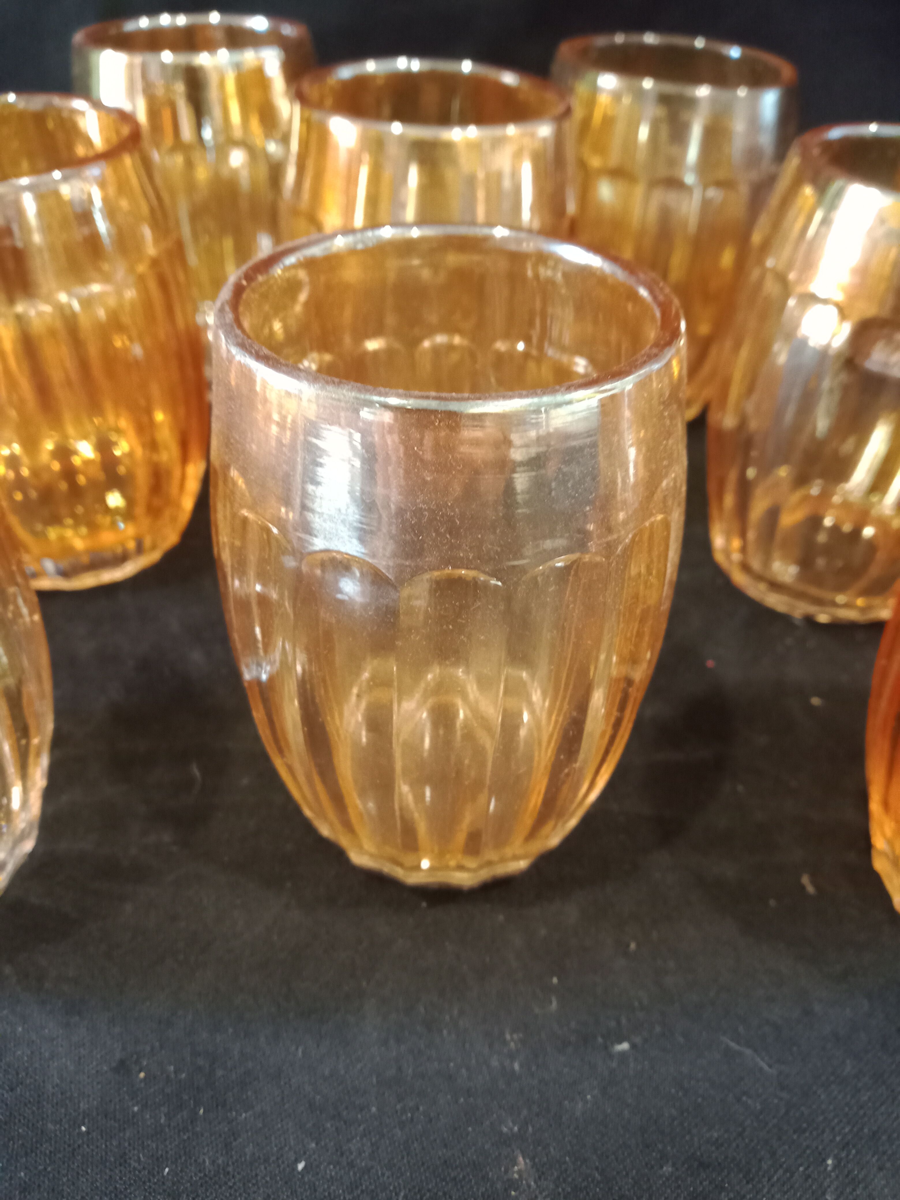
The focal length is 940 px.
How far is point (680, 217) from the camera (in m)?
0.244
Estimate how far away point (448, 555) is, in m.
0.124
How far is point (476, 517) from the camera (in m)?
0.124
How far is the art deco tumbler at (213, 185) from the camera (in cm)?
29.6
